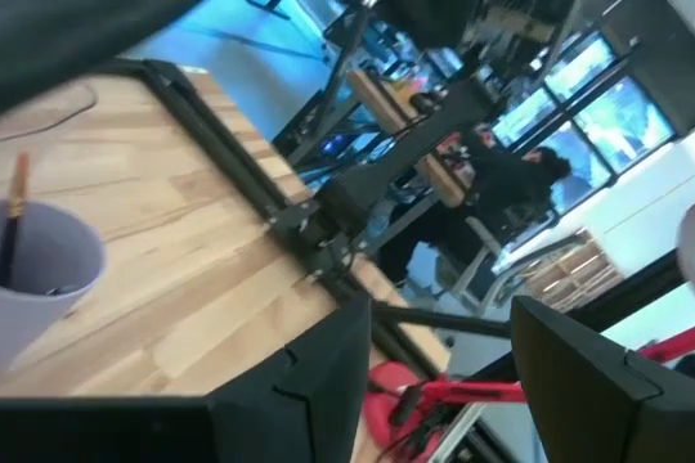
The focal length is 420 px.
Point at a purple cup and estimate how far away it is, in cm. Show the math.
Pixel: (61, 250)
Edge pixels: (25, 348), (73, 215)
Apparent span = √((73 − 25)² + (348 − 215)²) = 141 px
Real span ≈ 9.5 cm
Distance from the camera = focal length × real span / apparent span = 420 × 9.5 / 141 = 28.3 cm
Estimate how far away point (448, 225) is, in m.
2.090
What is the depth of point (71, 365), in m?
0.344
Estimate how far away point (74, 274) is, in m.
0.290
